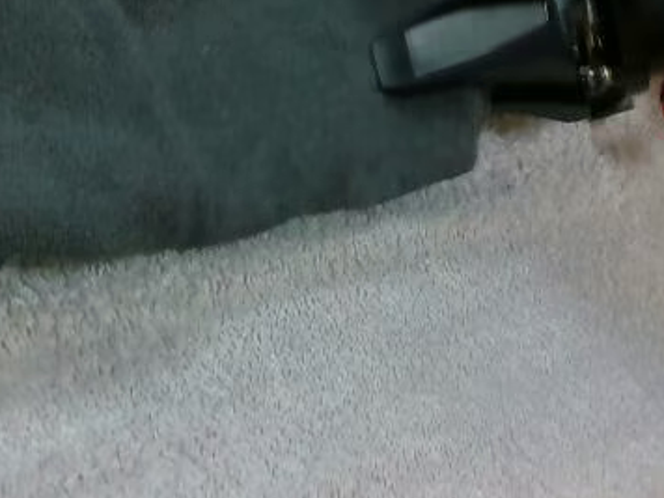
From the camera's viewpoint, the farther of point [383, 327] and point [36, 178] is point [383, 327].
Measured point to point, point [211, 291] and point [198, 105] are 0.067 m apart.
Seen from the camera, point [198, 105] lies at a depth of 0.396 m.
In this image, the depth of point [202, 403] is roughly 0.369 m.
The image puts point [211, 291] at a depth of 0.382 m.
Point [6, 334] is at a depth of 0.339 m.
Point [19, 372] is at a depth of 0.338 m.
